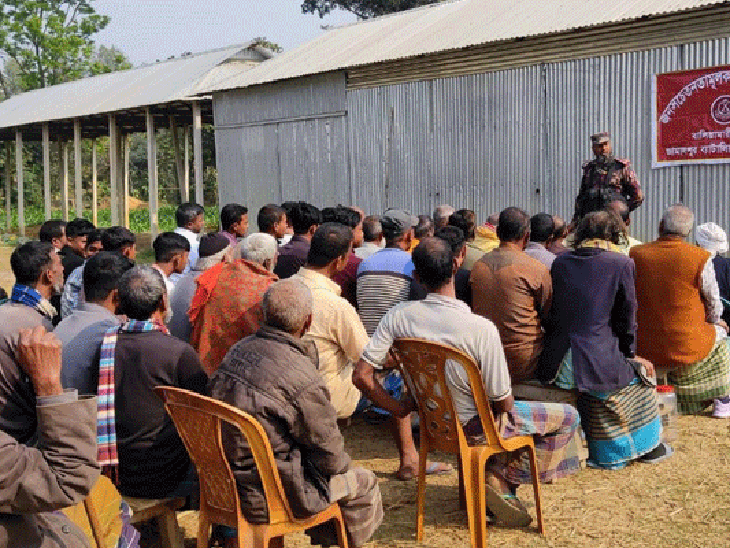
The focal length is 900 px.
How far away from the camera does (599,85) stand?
1066 cm

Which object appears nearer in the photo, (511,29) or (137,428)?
(137,428)

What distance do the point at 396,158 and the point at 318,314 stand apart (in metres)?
9.39

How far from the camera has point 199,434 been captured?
3312mm

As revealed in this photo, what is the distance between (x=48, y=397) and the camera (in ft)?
8.50

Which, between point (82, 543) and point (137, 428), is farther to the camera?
point (137, 428)

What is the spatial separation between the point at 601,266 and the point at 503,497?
139 centimetres

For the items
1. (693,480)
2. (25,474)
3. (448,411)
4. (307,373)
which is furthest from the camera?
(693,480)

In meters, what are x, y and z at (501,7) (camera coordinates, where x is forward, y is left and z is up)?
(13.40, -2.05, 3.98)

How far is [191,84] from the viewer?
18474mm

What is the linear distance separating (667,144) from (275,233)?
5103 mm

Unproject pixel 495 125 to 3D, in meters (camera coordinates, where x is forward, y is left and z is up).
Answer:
(12.09, -1.75, 2.00)

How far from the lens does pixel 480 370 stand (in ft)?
12.9

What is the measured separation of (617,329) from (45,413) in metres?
3.35

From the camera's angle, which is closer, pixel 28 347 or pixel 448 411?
pixel 28 347

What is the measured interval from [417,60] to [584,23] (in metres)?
3.15

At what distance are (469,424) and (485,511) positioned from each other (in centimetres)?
40

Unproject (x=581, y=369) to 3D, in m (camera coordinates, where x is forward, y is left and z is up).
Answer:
(4.84, -1.17, -0.52)

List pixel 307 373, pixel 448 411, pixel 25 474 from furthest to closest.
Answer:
pixel 448 411 → pixel 307 373 → pixel 25 474

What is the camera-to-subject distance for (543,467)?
480cm

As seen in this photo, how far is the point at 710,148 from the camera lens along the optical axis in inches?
375

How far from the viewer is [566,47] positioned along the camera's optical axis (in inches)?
433

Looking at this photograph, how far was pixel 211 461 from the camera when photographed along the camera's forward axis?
3332 mm
